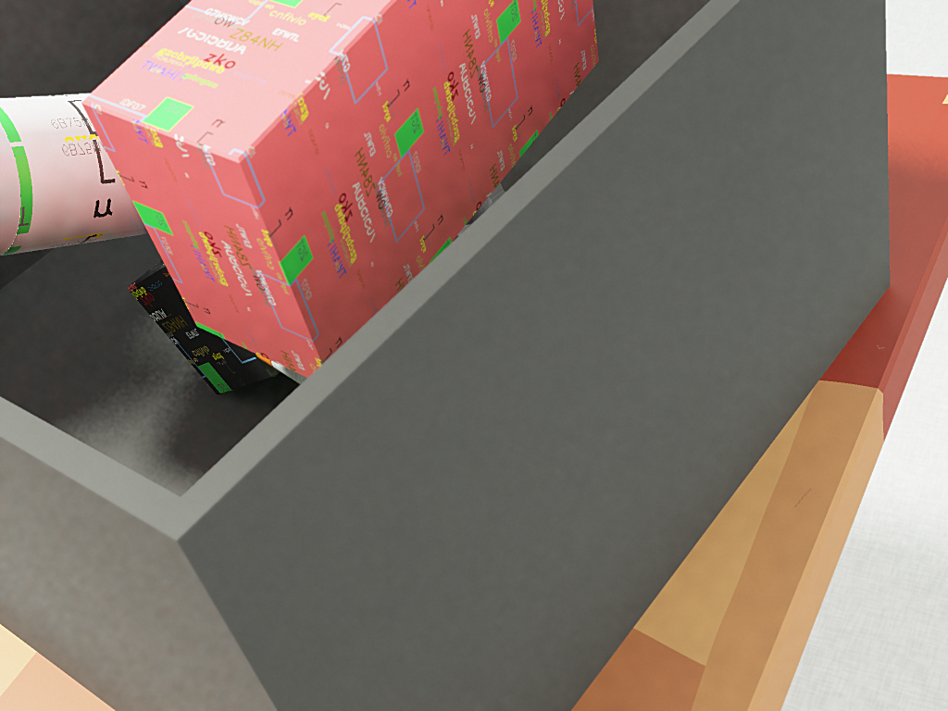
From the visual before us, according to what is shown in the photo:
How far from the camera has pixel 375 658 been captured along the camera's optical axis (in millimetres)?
302

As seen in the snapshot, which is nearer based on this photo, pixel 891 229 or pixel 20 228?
pixel 20 228

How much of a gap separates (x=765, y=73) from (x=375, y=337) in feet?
0.535

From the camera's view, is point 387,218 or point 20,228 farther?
point 20,228

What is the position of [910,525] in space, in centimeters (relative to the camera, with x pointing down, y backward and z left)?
(16.0, -118.8, -41.0)

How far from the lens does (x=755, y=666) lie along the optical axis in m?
0.387

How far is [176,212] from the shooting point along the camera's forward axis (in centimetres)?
35.9

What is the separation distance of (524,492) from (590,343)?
4.3cm

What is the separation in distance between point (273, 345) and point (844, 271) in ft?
0.687

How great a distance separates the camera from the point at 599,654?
39.4cm

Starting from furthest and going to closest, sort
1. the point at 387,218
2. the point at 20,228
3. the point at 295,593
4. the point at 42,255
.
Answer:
1. the point at 42,255
2. the point at 20,228
3. the point at 387,218
4. the point at 295,593

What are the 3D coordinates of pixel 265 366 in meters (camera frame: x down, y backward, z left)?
(0.004, -0.487, 0.080)

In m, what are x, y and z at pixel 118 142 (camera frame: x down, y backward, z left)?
(-0.058, -0.346, 0.097)

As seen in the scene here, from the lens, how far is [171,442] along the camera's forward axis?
523 mm

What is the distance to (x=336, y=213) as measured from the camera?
0.359 metres

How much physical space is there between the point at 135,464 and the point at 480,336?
26.5 cm

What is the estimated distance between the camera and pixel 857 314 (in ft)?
1.577

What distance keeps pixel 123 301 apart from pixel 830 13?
1.187 ft

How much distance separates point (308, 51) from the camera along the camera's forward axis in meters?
0.338

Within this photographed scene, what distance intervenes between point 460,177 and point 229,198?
9.9 centimetres

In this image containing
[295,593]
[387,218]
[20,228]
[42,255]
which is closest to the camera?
[295,593]

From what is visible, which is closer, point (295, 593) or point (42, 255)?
point (295, 593)

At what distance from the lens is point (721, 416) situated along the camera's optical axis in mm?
413
